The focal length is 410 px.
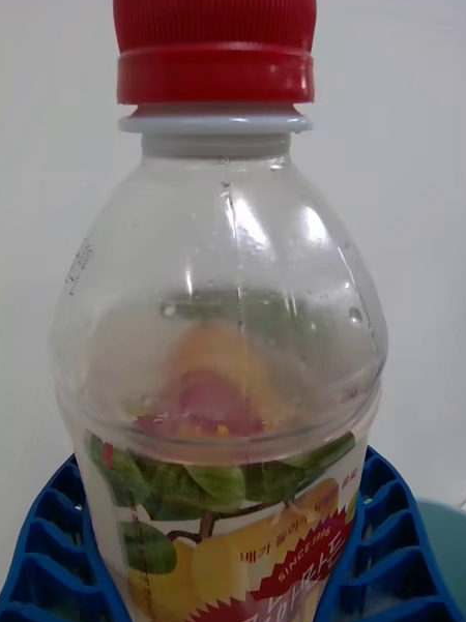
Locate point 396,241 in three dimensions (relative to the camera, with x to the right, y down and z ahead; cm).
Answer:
(16.9, -7.2, 42.2)

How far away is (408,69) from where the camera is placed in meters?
0.392

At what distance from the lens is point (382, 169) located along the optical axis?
396 mm

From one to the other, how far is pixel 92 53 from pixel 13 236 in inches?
4.68

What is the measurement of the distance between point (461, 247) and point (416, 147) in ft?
0.496

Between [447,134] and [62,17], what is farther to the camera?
[447,134]

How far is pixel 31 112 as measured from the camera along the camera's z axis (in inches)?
8.90

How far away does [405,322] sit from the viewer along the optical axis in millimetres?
459

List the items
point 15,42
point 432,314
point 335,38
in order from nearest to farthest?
1. point 15,42
2. point 335,38
3. point 432,314

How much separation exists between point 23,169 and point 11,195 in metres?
0.016

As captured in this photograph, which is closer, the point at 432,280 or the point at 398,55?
the point at 398,55

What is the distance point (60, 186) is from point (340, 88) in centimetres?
25.9

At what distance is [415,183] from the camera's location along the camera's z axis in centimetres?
42.4

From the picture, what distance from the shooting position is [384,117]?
387mm

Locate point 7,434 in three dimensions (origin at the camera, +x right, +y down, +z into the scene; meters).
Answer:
(-0.133, 0.073, 0.238)

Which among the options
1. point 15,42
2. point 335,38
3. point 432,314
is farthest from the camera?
point 432,314

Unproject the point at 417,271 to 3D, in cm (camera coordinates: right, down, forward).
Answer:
(20.6, -4.4, 45.4)

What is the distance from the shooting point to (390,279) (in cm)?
42.8

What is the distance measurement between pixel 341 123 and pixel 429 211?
156mm

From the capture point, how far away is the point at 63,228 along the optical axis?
24.1 centimetres

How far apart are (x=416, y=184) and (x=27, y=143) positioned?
14.56 inches

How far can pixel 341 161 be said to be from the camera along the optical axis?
0.367 meters
